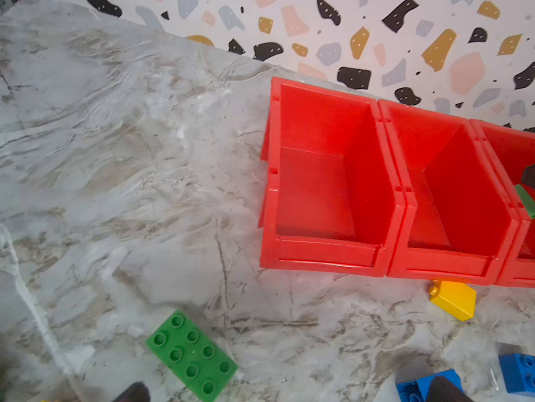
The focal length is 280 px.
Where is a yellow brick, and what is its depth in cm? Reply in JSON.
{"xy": [452, 296], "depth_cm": 28.5}
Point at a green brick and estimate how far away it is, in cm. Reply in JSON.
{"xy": [181, 346], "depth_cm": 20.8}
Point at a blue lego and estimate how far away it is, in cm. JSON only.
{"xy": [525, 370], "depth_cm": 26.0}
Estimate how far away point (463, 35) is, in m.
0.413
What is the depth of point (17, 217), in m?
0.245
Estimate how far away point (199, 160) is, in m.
0.318
